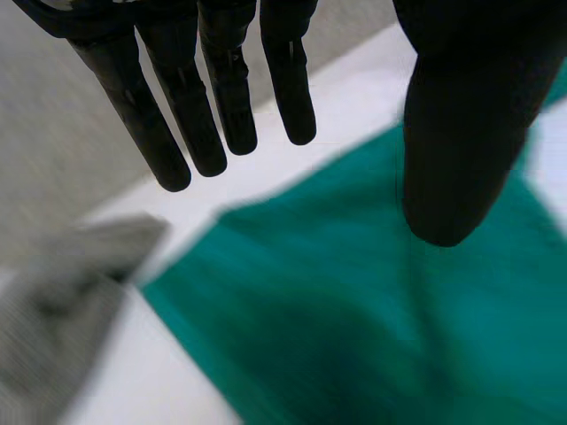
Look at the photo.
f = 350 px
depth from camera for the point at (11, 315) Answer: It's about 10.1 inches away.
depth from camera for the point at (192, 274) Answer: It's about 12.8 inches away.
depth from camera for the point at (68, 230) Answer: It's about 24.5 inches away.
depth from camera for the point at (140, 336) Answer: It's about 11.2 inches away.
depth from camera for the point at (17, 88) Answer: It's about 21.0 inches away.
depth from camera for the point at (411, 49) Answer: It's about 24.5 inches away.
